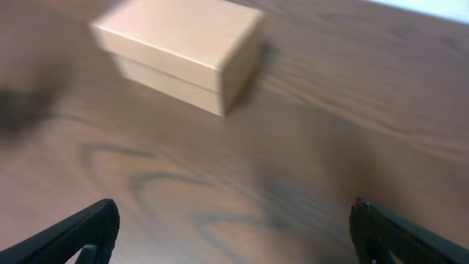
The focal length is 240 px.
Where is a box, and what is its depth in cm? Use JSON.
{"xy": [181, 44], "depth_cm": 29.7}
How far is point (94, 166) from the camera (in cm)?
32.4
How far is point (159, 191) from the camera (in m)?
0.304
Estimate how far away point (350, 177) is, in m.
0.308
